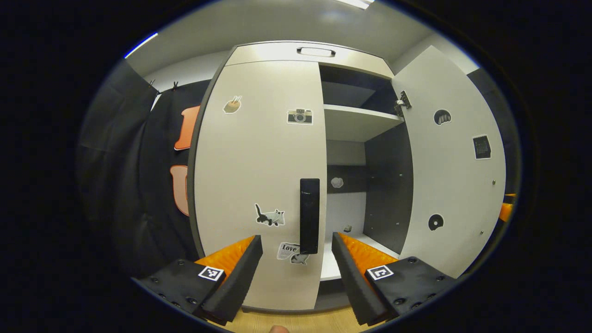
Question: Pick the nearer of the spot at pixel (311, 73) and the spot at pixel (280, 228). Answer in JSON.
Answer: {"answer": "spot at pixel (280, 228)"}

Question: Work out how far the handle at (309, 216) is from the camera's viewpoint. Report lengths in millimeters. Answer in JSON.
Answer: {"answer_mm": 212}

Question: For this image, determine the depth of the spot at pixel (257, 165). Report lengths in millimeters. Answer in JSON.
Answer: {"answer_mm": 252}

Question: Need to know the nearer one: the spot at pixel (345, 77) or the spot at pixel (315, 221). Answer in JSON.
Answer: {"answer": "spot at pixel (315, 221)"}

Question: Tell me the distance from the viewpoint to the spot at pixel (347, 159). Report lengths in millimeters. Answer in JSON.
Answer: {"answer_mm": 585}

